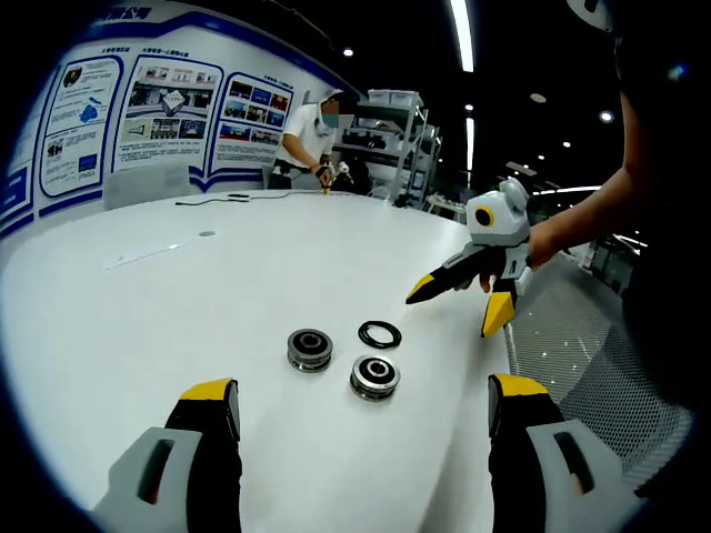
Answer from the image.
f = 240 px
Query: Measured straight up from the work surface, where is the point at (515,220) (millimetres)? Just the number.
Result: 165
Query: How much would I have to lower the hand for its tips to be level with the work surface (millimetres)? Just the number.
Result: 67
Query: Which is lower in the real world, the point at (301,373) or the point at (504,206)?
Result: point at (301,373)
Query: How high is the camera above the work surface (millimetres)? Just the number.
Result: 165
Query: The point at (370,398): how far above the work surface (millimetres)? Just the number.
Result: 0
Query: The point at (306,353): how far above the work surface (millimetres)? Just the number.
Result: 18
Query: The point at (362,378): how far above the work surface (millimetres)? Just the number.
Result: 19
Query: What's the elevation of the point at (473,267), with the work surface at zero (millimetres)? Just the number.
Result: 87
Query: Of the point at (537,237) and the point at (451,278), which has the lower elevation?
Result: point at (451,278)
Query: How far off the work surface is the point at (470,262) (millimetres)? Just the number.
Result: 93
